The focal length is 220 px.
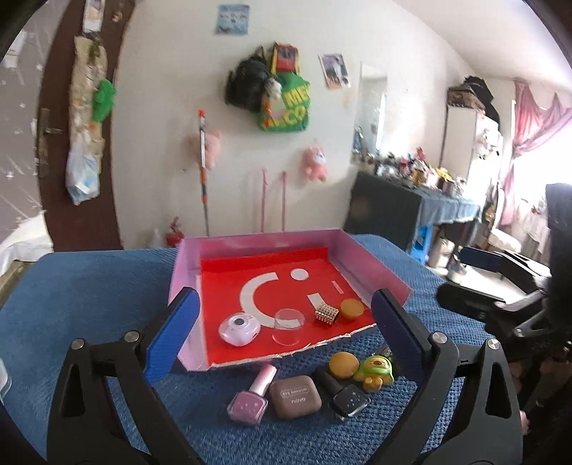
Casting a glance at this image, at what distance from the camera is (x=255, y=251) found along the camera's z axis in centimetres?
39.9

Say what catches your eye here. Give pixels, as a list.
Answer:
- blue cloth (89,286)

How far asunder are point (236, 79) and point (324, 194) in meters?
1.038

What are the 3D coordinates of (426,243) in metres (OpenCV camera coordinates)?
(1.174, 0.125, 1.548)

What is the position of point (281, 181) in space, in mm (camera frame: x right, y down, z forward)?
(-17, -329, 1508)

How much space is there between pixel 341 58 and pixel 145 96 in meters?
1.382

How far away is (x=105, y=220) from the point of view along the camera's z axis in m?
1.025

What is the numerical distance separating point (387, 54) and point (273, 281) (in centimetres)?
206.9

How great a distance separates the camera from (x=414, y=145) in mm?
1794

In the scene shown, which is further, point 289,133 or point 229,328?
point 289,133

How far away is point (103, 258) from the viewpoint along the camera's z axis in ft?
1.177

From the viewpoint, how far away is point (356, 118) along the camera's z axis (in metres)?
1.495

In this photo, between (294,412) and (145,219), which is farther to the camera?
(145,219)

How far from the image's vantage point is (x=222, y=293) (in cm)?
33.4

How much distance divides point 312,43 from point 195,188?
4.341ft

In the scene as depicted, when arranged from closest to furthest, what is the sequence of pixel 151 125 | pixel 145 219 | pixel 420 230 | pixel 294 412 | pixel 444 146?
1. pixel 294 412
2. pixel 151 125
3. pixel 145 219
4. pixel 420 230
5. pixel 444 146

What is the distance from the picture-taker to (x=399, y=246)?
1293 millimetres

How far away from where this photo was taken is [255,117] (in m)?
1.272
